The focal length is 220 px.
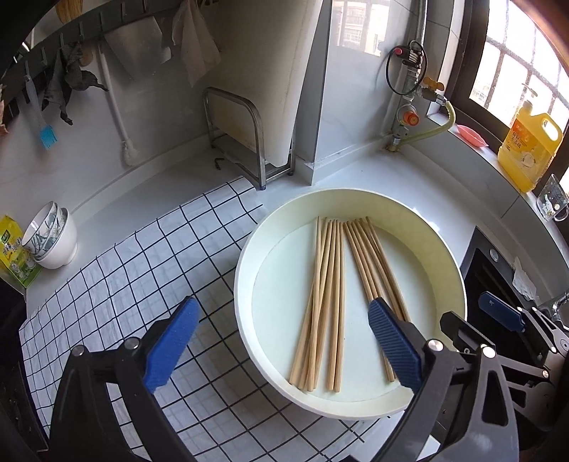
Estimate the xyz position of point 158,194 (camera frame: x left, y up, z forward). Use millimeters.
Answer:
(267, 93, 400)

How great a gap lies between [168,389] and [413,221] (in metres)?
0.416

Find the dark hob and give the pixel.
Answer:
[487, 273]

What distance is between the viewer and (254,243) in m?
0.252

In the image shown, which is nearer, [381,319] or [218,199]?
[381,319]

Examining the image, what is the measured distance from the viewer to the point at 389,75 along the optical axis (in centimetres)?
33.1

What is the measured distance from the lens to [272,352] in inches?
8.78

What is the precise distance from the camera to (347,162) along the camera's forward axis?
0.447m

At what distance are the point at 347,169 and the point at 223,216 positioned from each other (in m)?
0.283

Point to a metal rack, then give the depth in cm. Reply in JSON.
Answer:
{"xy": [245, 131], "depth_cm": 33.6}

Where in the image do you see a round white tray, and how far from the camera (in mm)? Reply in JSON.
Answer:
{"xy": [420, 227], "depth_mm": 278}

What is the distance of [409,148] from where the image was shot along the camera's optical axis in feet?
1.581

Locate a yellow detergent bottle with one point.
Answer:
(530, 149)

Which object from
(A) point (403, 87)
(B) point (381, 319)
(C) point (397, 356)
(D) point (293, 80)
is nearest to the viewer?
(C) point (397, 356)

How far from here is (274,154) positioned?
1.045 feet

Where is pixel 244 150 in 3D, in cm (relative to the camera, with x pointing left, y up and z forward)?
(8.5, 19.2, 44.1)

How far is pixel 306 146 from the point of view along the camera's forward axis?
37.6 cm

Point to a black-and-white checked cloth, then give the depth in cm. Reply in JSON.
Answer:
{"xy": [142, 256], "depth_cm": 30.7}

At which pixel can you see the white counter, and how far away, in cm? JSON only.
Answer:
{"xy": [408, 177], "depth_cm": 45.3}

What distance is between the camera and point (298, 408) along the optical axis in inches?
7.92

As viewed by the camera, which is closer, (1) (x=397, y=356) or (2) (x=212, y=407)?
(1) (x=397, y=356)

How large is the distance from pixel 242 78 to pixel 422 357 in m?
0.390

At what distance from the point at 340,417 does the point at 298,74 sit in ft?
1.249
